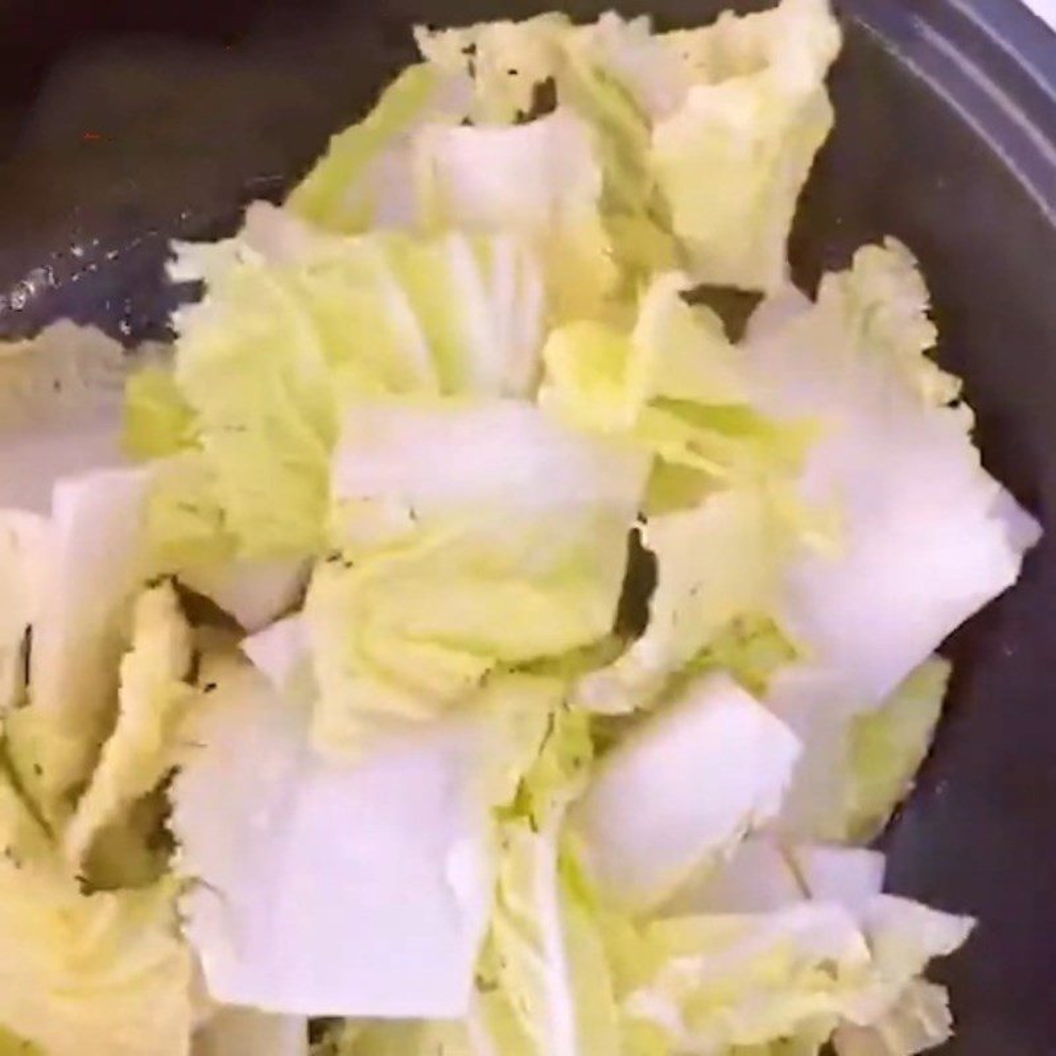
the spot at (401,585) camera depth - 19.3 inches.
range to the pale green cabbage leaf located at (461,556) - 19.4 inches.
the spot at (1046,193) vs the spot at (189,188) nearer - The spot at (1046,193).
the spot at (102,547) distance from lens - 19.8 inches.
true distance the pale green cabbage leaf located at (461,556) to the chopped napa cabbage piece located at (882,477) - 3.3 inches.
Distance (the spot at (102,547), the spot at (401,585)) - 2.2 inches.
the chopped napa cabbage piece located at (882,477) distance from viewpoint - 20.6 inches.
